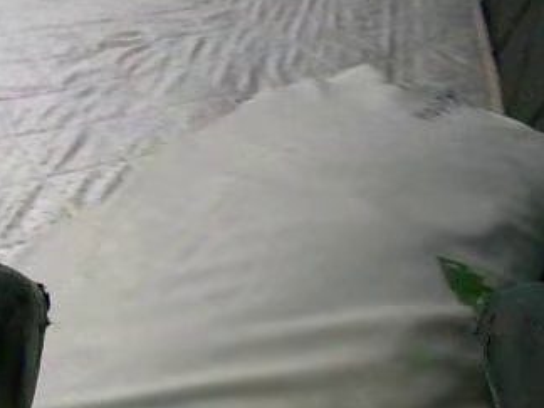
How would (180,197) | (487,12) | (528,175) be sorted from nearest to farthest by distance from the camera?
(180,197), (528,175), (487,12)

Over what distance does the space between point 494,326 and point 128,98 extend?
83.5 cm

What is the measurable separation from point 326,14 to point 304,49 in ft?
0.494

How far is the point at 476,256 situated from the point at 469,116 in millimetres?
186

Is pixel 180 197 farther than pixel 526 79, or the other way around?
pixel 526 79

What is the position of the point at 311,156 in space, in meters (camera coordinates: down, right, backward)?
(-0.033, 0.027, -0.507)

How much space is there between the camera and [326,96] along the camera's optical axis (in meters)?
0.633

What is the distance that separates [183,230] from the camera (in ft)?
1.400

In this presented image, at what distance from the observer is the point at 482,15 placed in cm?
123.5

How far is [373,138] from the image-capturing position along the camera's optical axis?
1.777 feet

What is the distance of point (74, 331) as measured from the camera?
1.194 ft

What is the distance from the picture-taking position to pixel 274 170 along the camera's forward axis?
1.596ft

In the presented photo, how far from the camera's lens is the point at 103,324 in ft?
1.198

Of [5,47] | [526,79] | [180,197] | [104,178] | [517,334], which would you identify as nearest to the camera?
[517,334]

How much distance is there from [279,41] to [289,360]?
0.807m

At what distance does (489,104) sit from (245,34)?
37.8cm

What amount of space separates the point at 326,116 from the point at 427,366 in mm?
266

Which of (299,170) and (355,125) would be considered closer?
(299,170)

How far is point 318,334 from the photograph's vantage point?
0.367 meters

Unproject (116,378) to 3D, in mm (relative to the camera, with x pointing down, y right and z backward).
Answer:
(89, -79, -338)

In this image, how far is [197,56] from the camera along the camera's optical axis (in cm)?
101.8

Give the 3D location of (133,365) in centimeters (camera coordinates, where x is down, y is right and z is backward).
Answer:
(8.4, -7.2, -34.4)

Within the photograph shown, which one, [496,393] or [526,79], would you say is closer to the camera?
[496,393]
